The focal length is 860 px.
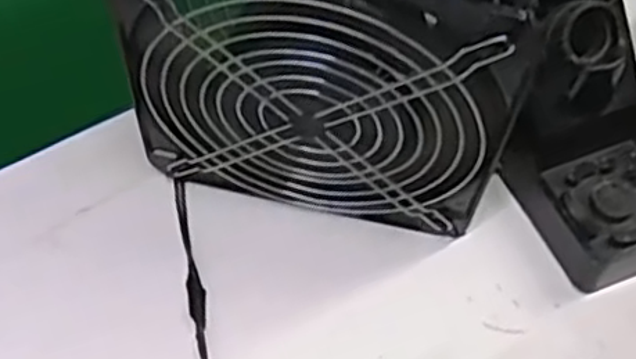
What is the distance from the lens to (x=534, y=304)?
14.97 inches

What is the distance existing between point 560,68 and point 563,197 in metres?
0.060

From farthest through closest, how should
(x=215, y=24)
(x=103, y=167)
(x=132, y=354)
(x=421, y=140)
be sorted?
(x=103, y=167), (x=132, y=354), (x=421, y=140), (x=215, y=24)

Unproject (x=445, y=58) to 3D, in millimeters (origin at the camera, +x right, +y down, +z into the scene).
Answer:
(42, -40, 291)

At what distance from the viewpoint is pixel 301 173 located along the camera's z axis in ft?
1.206

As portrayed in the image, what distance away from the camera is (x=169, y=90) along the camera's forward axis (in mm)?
341

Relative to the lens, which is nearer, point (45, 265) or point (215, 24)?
point (215, 24)

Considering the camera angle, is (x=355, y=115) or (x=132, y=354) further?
(x=132, y=354)

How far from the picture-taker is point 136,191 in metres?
0.402

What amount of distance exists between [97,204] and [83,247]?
22 millimetres

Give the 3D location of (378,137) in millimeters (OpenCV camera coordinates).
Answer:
(23, -16, 336)

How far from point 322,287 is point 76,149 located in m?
0.135

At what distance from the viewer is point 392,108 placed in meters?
0.319

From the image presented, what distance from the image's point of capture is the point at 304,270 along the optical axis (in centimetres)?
39.2

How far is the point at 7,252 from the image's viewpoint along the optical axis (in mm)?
385

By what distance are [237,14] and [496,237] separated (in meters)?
0.173

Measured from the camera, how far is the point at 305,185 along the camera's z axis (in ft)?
1.224

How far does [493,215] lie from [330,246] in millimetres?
78

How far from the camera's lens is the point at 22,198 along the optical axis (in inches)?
15.59

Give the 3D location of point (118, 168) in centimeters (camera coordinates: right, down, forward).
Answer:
(-9.6, -0.5, 40.5)

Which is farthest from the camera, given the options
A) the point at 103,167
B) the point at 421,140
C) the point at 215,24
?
the point at 103,167

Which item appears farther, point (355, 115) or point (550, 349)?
point (550, 349)

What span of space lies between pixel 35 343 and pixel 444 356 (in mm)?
177
